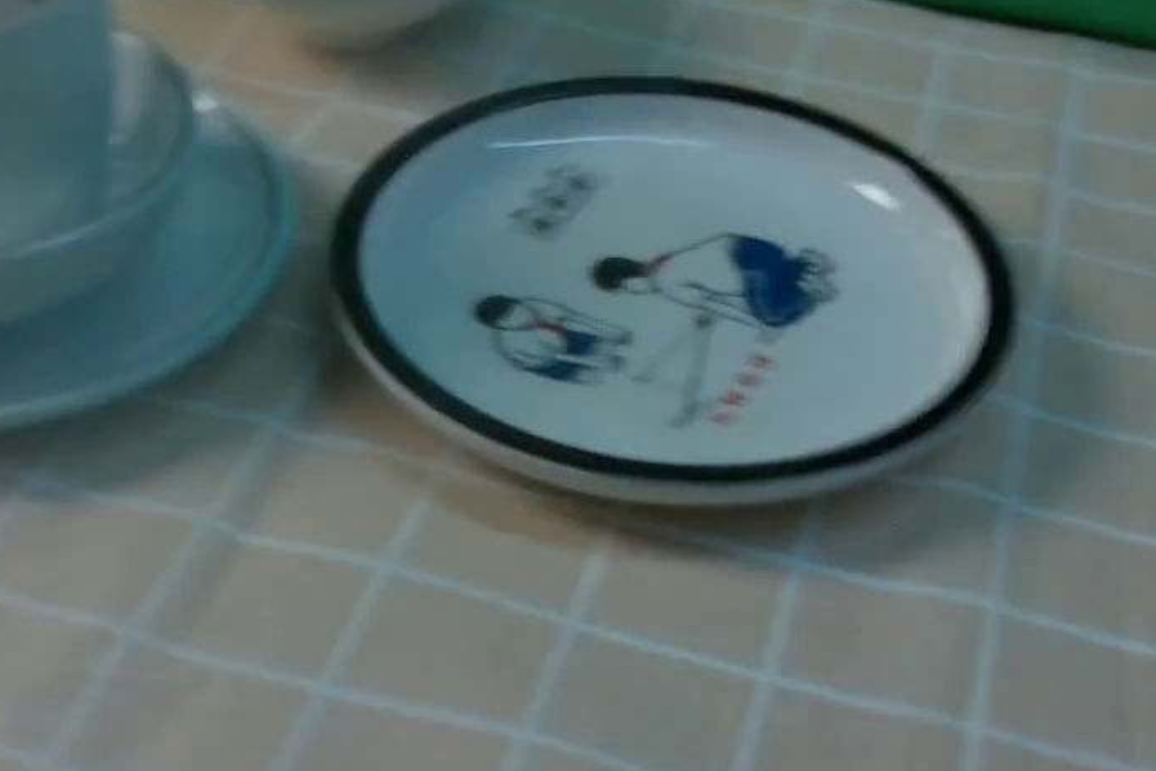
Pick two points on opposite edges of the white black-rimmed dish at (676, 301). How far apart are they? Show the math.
True span ~ 19.0 cm
Opposite edges: (337, 291), (1011, 291)
Span in pixels = 1011 - 337 = 674 px
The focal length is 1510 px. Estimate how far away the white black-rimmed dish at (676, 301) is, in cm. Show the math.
Distance = focal length * true span / span in pixels = 1510 * 19.0 / 674 = 42.6 cm
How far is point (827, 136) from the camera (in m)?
0.487
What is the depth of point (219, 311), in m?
0.411
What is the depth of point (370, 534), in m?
0.381
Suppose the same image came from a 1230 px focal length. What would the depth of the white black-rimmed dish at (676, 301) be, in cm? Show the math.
Distance = focal length * true span / span in pixels = 1230 * 19.0 / 674 = 34.7 cm
